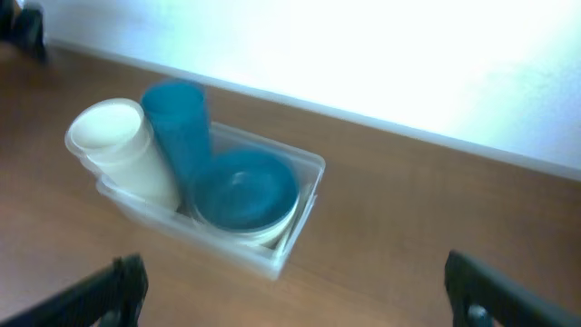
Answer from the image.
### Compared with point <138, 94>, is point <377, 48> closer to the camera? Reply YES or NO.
YES

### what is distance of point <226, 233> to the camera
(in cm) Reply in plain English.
Around 39.7cm.

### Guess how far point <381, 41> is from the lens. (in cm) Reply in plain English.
57.9cm.

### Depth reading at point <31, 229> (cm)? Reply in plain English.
Estimated at 48.6cm.

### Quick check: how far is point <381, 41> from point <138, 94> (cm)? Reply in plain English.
Roughly 59.3cm.

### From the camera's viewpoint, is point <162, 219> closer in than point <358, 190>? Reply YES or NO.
YES

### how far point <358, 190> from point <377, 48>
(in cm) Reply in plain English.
It comes to 28.8cm.

